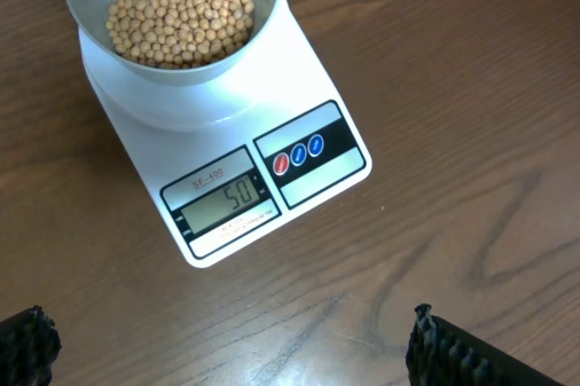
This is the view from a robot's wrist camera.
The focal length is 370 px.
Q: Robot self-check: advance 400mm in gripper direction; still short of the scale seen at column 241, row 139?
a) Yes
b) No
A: b
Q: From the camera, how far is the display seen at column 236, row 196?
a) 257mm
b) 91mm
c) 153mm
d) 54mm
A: a
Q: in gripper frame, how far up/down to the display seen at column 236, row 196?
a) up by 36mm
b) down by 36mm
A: b
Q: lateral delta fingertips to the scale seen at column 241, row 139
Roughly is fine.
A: right by 4mm
